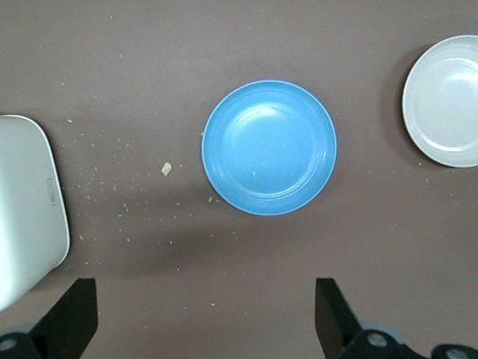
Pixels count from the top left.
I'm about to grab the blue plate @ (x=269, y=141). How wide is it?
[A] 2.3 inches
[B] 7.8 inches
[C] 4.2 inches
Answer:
[B]
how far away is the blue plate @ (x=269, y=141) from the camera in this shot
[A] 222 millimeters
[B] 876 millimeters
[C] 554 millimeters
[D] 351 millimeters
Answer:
[C]
